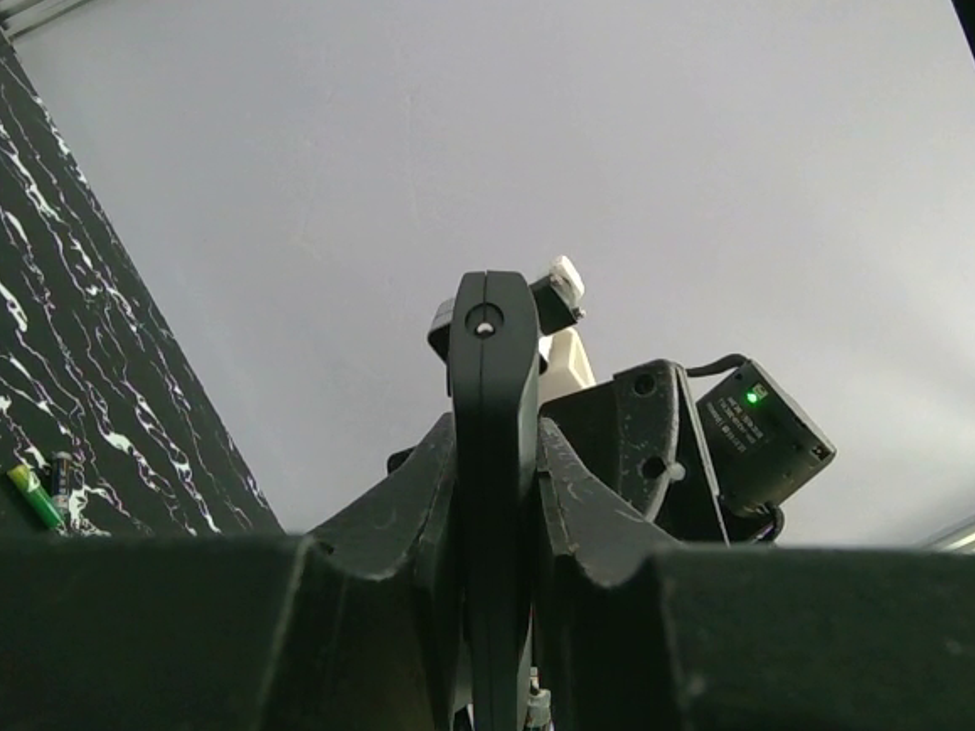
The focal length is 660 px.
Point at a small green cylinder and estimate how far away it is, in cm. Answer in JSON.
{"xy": [24, 479], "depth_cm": 39.2}
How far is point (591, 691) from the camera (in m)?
0.057
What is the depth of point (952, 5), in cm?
73.8
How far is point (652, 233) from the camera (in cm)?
76.2
